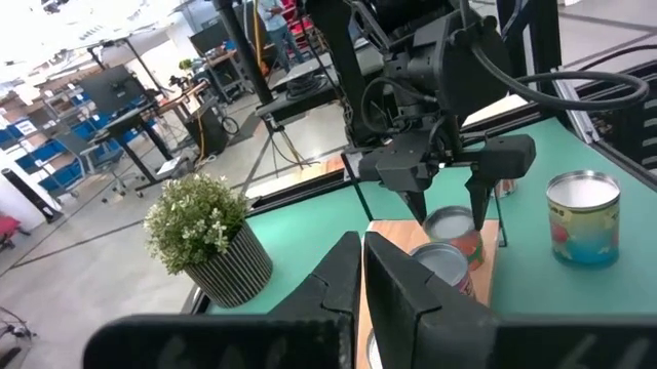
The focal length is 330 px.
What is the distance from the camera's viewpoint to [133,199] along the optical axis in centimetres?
439.4

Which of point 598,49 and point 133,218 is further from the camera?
point 133,218

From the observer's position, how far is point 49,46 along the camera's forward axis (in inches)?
171.78

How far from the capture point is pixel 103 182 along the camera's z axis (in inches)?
201.15

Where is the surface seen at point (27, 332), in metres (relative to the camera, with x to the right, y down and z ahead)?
(-2.400, 1.143, 2.600)

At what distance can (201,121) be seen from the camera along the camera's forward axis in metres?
4.390

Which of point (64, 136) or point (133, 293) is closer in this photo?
point (133, 293)

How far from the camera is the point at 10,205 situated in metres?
4.579

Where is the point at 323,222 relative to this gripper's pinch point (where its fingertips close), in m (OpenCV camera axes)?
(-0.026, 0.053, 0.577)

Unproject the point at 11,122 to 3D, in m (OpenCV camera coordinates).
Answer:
(-4.313, -0.883, 4.443)

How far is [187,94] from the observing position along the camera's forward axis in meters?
4.636

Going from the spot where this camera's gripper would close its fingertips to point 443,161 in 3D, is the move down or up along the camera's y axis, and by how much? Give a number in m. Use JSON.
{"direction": "up", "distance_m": 0.046}

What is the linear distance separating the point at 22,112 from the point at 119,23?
178.8 centimetres

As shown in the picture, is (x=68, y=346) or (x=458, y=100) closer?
(x=458, y=100)

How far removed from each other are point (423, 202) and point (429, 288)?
36.0 cm

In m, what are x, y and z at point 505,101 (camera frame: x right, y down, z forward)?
(0.412, -0.204, 0.782)

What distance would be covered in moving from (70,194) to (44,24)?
93.69 inches

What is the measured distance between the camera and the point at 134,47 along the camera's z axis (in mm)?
4610

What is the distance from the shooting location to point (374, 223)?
0.547m

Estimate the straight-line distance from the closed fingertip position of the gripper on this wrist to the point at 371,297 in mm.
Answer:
23

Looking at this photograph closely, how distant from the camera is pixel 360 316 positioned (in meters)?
0.414

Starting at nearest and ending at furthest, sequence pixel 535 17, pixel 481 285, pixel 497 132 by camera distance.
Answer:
pixel 481 285 < pixel 535 17 < pixel 497 132

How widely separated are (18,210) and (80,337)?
361.1 centimetres

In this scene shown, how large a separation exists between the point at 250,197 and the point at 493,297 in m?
0.668

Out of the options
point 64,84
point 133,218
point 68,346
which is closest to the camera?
point 68,346

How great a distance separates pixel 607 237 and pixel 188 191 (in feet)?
1.838

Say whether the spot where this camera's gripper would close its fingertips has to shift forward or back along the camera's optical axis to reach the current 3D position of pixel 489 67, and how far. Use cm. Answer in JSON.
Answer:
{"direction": "forward", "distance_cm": 13.6}
